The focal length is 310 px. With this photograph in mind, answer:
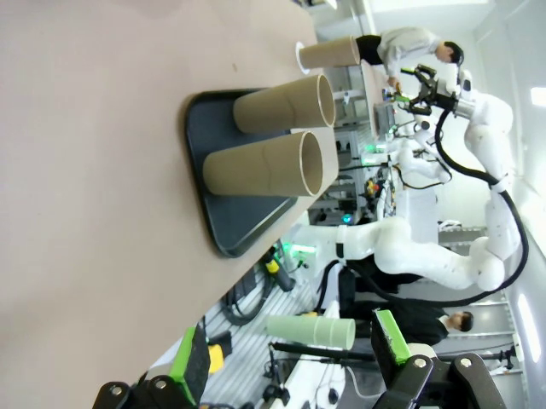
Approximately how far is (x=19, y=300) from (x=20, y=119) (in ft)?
0.530

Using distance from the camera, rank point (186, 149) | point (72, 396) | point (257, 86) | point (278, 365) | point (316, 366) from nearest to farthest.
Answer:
1. point (72, 396)
2. point (186, 149)
3. point (257, 86)
4. point (278, 365)
5. point (316, 366)

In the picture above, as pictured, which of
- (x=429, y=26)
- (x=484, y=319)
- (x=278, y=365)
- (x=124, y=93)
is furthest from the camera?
(x=429, y=26)

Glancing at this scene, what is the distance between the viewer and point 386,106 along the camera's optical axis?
87.98 inches

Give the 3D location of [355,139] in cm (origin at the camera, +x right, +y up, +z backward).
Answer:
(63.9, 53.2, -226.9)

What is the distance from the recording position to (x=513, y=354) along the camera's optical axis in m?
0.505

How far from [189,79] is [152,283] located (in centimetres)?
28.5

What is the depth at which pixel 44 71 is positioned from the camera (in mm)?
220

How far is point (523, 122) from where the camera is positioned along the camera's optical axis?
2867 millimetres

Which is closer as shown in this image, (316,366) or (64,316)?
(64,316)

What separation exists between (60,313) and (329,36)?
421.7 centimetres

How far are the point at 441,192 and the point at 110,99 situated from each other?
481.5 centimetres

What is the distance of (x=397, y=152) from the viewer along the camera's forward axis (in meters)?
2.290

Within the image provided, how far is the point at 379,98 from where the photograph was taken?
2335 millimetres

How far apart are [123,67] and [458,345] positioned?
388.0 cm

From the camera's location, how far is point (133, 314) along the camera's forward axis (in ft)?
1.053

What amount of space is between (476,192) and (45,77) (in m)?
5.112

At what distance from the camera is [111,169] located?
30.4 centimetres

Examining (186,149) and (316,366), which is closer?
(186,149)

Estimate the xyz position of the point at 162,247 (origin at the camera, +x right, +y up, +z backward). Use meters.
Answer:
(-0.135, -0.048, -0.369)

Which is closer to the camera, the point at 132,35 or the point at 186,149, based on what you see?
the point at 132,35

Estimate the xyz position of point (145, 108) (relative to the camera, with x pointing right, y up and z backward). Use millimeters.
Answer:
(-153, 123, -344)

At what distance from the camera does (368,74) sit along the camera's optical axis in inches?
81.90
